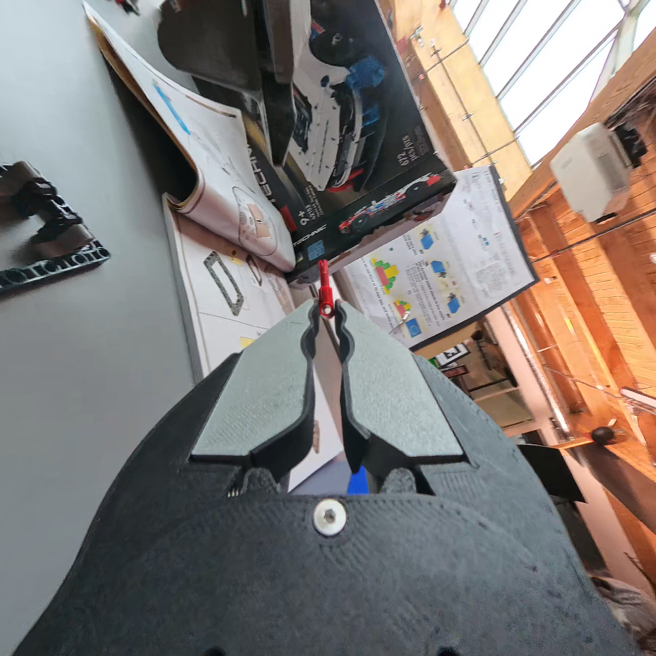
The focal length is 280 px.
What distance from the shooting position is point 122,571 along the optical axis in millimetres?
43

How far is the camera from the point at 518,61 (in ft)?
16.113

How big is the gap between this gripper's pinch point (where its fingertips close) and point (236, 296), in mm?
149

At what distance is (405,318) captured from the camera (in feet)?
1.641

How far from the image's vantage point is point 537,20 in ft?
13.955

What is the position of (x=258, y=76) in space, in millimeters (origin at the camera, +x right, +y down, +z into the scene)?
(-34, -123, 135)

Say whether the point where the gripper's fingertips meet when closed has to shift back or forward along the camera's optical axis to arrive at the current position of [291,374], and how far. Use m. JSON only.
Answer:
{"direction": "back", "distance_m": 0.066}

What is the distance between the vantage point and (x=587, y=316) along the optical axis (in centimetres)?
452.0

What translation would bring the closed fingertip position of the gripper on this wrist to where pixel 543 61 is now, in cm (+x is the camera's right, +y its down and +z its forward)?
(360.7, -445.0, 445.5)

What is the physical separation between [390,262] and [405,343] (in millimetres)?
152

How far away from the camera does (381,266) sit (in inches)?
19.78

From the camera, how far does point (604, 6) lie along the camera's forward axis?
140.26 inches

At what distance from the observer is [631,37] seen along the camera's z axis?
3.428 m

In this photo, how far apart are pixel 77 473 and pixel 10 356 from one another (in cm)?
5.6

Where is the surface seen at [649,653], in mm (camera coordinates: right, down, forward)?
(2138, 2163, 1831)

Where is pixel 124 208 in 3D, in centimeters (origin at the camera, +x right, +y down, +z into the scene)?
(-14.8, -8.7, 20.0)

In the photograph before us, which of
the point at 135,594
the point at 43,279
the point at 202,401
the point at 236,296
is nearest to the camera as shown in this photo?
the point at 135,594

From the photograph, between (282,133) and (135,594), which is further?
(282,133)

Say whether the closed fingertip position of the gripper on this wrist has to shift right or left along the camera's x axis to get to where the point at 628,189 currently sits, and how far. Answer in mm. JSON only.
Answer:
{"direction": "right", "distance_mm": 2461}

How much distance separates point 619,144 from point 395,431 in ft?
11.622

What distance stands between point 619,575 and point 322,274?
7.856 metres

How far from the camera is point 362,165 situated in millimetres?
382

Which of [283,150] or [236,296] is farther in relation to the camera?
[236,296]

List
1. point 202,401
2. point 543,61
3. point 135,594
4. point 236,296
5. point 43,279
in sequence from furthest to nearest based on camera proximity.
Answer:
point 543,61 → point 236,296 → point 43,279 → point 202,401 → point 135,594

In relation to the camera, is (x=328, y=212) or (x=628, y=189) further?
(x=628, y=189)

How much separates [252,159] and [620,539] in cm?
762.4

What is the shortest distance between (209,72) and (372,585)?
0.198 m
